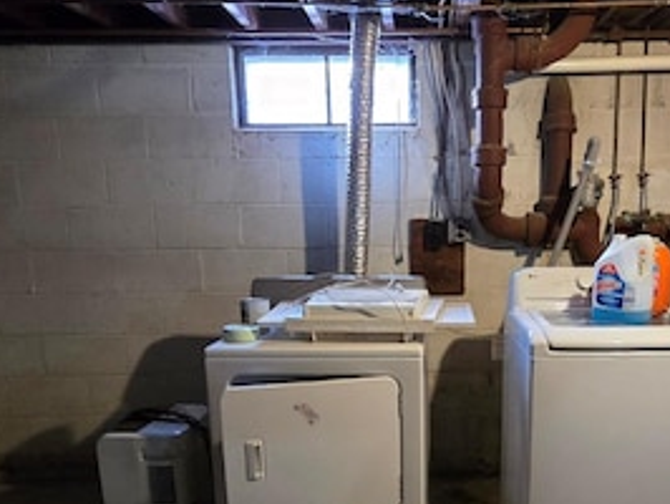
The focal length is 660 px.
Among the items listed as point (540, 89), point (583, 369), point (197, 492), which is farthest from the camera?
point (540, 89)

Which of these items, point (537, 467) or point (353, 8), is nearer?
point (537, 467)

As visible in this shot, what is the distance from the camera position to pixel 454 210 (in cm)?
313

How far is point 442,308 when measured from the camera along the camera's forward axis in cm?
227

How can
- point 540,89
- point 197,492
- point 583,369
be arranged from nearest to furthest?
point 583,369
point 197,492
point 540,89

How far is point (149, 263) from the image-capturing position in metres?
3.31

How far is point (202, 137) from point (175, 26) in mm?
454

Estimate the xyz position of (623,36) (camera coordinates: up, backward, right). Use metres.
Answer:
(0.93, -2.98, 1.29)

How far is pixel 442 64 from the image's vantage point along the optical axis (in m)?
3.14

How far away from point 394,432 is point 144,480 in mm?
942

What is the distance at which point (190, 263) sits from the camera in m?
3.28

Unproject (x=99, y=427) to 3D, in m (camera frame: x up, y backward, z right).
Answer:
(-0.89, -3.36, -1.13)

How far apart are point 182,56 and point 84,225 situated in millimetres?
893

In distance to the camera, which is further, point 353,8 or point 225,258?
point 225,258

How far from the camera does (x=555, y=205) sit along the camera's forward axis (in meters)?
2.93

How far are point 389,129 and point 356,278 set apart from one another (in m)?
0.82

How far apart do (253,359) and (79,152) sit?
1.70m

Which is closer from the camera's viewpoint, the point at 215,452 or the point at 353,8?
the point at 215,452

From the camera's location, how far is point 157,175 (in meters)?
3.29

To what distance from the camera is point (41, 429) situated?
11.1 feet

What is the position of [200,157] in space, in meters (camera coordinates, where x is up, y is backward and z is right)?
(0.40, -3.26, -0.58)

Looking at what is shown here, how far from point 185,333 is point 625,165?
7.29 feet

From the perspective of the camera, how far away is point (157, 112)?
3281 mm
